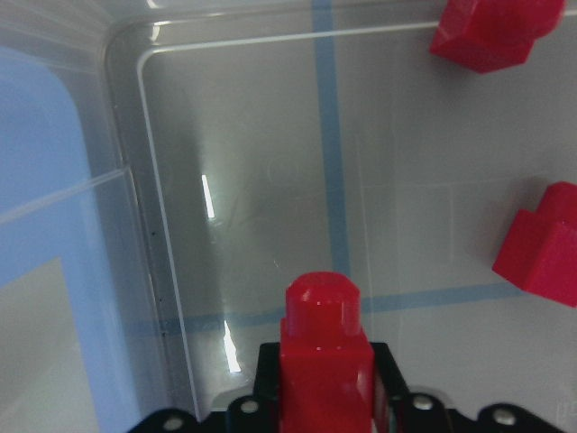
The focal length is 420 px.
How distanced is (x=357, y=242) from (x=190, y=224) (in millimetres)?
92

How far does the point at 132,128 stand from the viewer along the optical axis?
0.21m

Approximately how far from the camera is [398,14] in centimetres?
20.6

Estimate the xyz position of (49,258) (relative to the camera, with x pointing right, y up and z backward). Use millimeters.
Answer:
(-90, -15, -155)

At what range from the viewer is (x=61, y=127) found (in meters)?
0.17

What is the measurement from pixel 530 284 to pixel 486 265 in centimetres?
3.6

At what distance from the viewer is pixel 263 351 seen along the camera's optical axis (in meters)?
0.15

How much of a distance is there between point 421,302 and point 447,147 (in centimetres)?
8.9

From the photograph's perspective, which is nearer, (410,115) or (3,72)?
(3,72)

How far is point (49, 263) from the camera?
15.5cm

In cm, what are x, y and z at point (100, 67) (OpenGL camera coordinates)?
(-9.3, 7.4, -20.4)

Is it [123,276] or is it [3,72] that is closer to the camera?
[3,72]

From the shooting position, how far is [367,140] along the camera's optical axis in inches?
8.66

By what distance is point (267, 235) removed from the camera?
0.23 m

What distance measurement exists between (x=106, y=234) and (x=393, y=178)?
14.8 centimetres

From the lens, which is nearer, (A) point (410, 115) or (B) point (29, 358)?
(B) point (29, 358)

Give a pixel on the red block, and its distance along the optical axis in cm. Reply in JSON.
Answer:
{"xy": [324, 360], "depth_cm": 13.6}

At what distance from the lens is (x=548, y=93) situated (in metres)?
0.22
